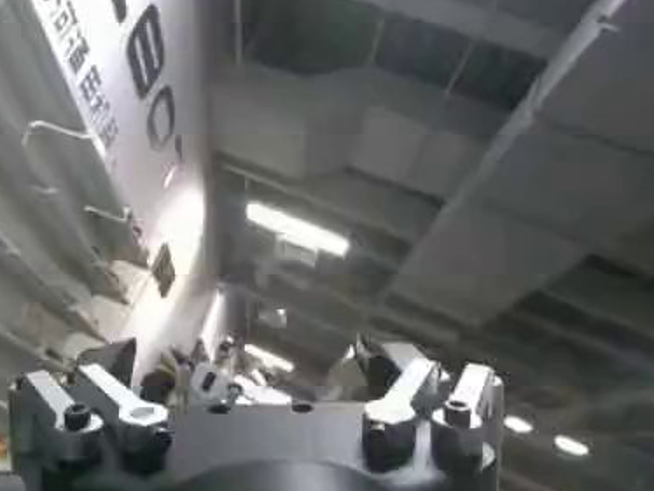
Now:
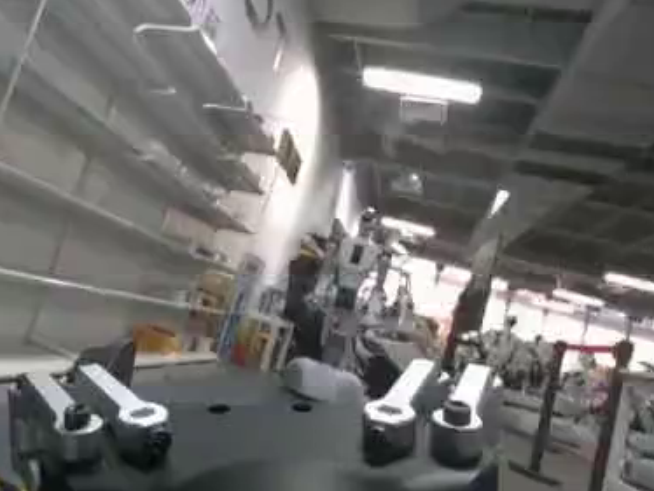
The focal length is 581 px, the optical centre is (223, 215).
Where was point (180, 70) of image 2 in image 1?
[67, 172]
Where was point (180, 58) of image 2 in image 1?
[70, 160]
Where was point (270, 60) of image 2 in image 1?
[161, 177]
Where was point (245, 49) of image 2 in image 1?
[138, 163]
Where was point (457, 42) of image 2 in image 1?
[333, 199]
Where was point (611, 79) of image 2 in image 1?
[454, 260]
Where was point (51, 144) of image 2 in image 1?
out of view
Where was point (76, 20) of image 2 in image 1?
out of view
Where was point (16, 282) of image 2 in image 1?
out of view
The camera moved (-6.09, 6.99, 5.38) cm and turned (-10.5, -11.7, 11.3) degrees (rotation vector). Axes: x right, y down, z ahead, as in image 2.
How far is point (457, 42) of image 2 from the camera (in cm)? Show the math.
Match in image 1: (333, 199)
Lens distortion: small
Corrected for the turn = (333, 199) rotated by (10.5, 11.7, -11.3) degrees = (450, 51)
Disparity in y = 51 - 42 = 9 px, too small to triangulate
Depth: about 530.7 cm
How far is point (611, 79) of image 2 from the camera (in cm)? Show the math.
Match in image 1: (454, 260)
Lens distortion: small
Corrected for the turn = (454, 260) rotated by (10.5, 11.7, -11.3) degrees = (603, 88)
Disparity in y = 88 - 79 = 9 px, too small to triangulate
Depth: about 456.9 cm
